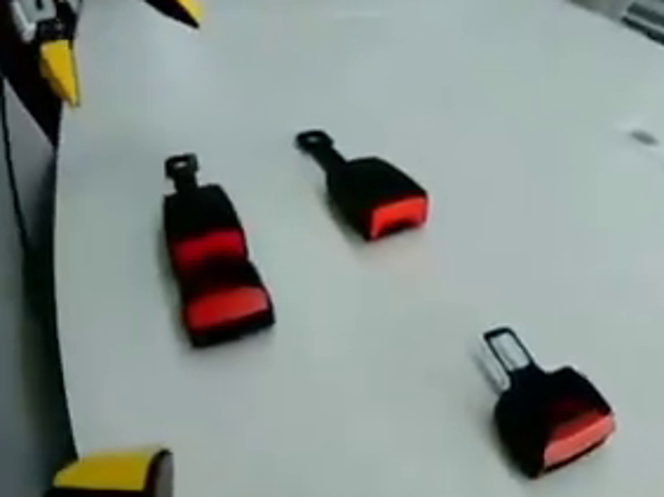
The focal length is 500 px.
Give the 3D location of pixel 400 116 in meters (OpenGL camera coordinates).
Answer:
(0.068, 0.136, -0.491)

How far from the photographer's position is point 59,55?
0.312 m

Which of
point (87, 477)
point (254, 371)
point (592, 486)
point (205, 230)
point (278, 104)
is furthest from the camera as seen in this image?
point (278, 104)

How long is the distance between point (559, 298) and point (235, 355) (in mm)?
208

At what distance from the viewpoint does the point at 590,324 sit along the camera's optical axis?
0.931 feet

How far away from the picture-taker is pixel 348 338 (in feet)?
0.910

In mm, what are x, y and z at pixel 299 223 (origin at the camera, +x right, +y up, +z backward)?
(-24, 17, -354)

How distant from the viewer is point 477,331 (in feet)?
0.922

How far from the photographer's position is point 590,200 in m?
0.390

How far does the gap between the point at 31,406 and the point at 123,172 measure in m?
0.225

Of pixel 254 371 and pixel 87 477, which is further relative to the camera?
pixel 254 371

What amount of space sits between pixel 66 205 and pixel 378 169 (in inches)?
10.02

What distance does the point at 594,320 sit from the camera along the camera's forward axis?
286 mm

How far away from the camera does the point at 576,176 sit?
41.9cm

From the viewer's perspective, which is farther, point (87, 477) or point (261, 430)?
point (261, 430)

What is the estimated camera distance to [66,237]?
0.334 metres

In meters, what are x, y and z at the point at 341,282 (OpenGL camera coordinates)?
(0.006, -0.021, -0.310)

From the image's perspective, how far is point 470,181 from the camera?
40.3 cm

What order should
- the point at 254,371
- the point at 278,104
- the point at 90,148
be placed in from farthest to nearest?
1. the point at 278,104
2. the point at 90,148
3. the point at 254,371

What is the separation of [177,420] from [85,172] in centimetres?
26.6

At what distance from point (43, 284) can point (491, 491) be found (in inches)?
13.19

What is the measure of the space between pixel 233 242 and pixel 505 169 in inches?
10.13

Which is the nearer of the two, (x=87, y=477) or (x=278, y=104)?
(x=87, y=477)
